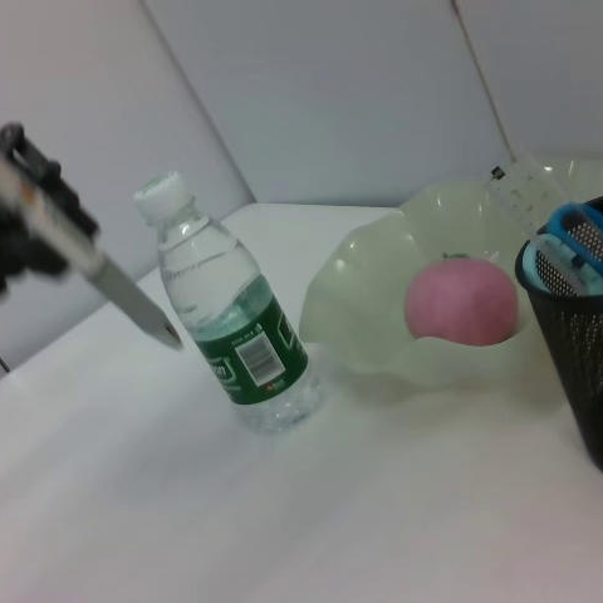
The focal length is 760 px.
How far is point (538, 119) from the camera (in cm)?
54.6
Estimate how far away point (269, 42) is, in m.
0.723
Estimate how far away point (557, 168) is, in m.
0.512
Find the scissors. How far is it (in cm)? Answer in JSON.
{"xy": [591, 240], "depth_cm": 33.7}
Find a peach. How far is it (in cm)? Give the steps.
Pixel: (459, 303)
Edges: (406, 295), (518, 306)
Size in the image = sqrt((518 - 406)^2 + (306 - 295)^2) = 113 px
True size ≈ 6.3 cm
Distance = focal length * true size / size in the image = 760 * 6.3 / 113 = 42.4 cm
